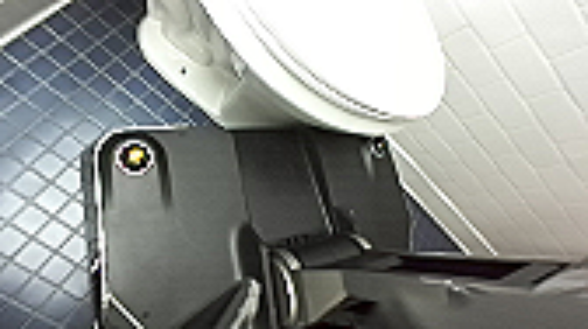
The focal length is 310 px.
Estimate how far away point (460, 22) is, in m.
0.66
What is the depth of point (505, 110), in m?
0.77
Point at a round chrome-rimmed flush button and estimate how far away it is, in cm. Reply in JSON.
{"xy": [134, 155], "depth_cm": 47.5}
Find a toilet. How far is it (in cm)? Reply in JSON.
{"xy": [330, 64], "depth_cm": 49.3}
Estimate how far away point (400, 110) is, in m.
0.56
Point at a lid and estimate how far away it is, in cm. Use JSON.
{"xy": [355, 47], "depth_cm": 52.8}
